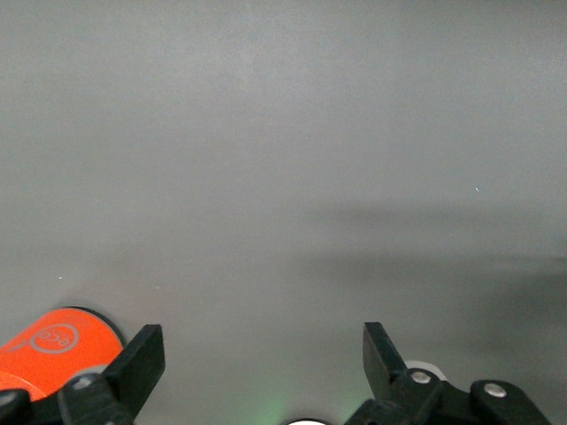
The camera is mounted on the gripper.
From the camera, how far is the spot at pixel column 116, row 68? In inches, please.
20.0 inches
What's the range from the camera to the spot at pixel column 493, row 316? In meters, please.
0.564 meters
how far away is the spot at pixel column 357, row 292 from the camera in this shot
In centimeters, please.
57.4 centimeters
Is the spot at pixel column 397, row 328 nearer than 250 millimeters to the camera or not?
no
